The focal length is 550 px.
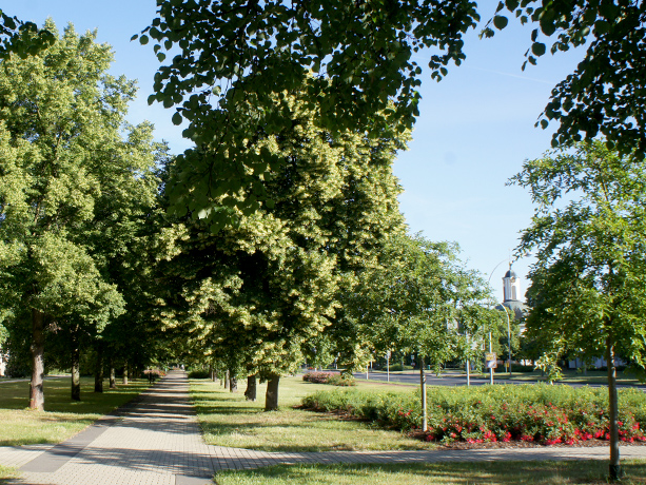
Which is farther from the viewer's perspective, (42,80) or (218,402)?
(218,402)

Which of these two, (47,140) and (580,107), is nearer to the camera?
(580,107)

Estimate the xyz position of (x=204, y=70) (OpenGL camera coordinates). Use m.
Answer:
(-1.25, 1.82, -5.73)

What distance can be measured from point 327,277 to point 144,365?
110 feet

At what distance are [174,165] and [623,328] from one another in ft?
24.8

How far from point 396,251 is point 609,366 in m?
6.50

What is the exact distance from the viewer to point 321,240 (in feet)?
59.5

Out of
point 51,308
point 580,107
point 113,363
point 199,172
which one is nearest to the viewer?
point 199,172

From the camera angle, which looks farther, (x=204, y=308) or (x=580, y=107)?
(x=204, y=308)

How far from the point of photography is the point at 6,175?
18441 millimetres

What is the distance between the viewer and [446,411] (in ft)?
47.6

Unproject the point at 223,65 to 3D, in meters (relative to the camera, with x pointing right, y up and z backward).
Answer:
(-1.08, 1.91, -5.89)

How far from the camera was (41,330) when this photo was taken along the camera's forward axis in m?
22.6

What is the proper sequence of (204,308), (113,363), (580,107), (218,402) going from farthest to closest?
(113,363) > (218,402) > (204,308) > (580,107)

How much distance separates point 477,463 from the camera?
1065 centimetres

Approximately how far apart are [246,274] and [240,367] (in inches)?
130

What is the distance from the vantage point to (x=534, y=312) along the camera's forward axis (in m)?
9.90

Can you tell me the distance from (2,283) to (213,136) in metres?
18.5

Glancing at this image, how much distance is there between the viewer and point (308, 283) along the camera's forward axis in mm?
17650

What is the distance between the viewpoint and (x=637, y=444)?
13.8 meters

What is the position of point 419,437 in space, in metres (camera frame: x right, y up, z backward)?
(2.52, -5.06, -14.28)

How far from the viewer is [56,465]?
10.3m

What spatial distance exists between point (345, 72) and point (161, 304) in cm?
1424
